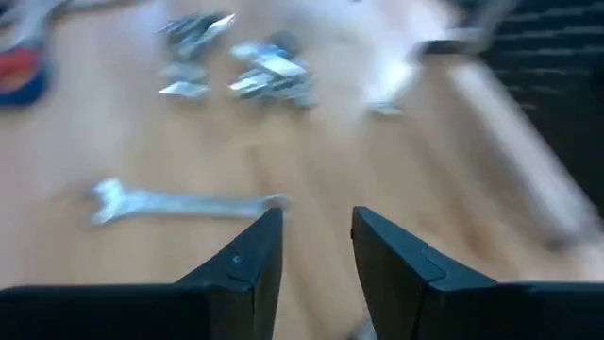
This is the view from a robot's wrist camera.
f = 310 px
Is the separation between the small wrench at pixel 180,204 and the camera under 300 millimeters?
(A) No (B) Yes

(B) Yes

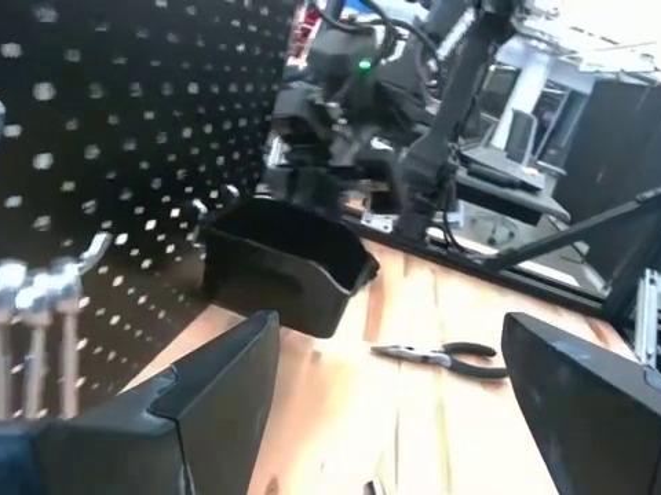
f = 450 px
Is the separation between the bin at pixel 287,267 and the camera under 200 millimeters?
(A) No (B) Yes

(A) No

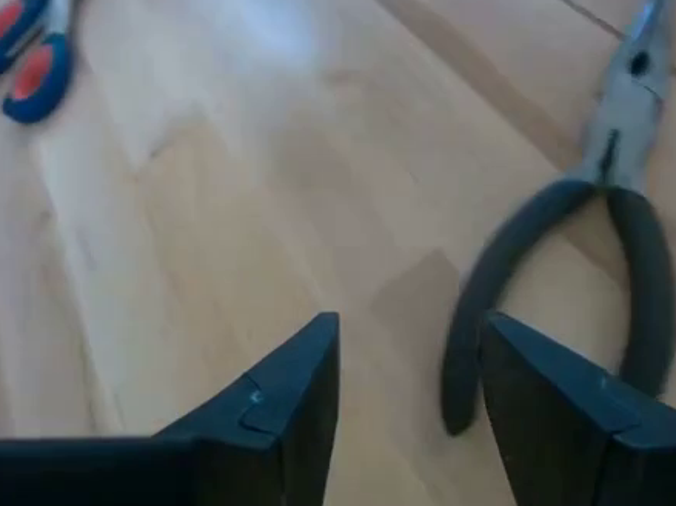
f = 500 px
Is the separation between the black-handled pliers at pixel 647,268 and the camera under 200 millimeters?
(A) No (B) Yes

(B) Yes

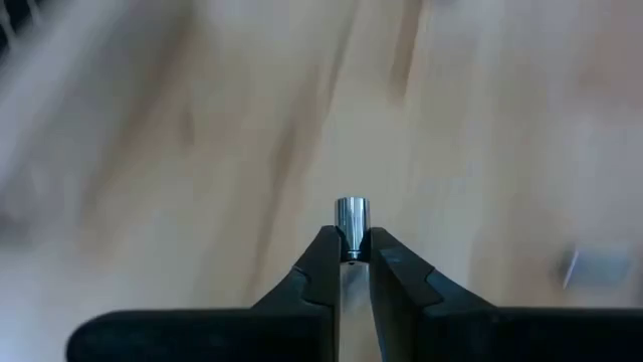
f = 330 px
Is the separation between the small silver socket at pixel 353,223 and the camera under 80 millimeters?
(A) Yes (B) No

(B) No

